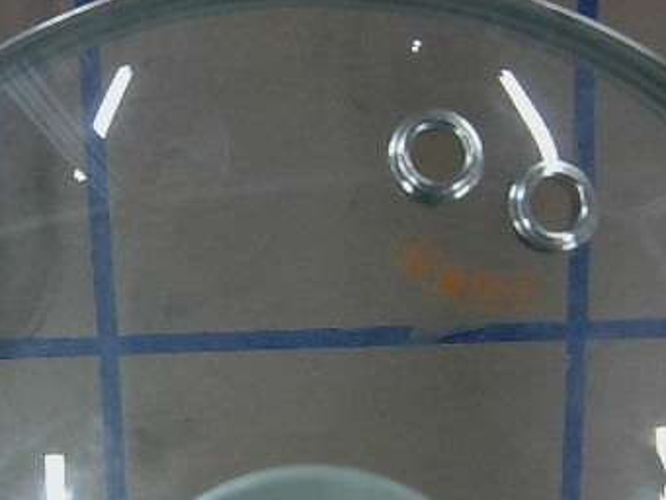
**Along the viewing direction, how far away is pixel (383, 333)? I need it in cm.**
46.2

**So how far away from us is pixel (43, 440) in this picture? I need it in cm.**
41.8

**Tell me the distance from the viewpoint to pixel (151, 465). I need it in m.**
0.427

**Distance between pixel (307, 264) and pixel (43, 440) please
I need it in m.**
0.153

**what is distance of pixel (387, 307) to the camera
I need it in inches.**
18.1

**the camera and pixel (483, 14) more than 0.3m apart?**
No.

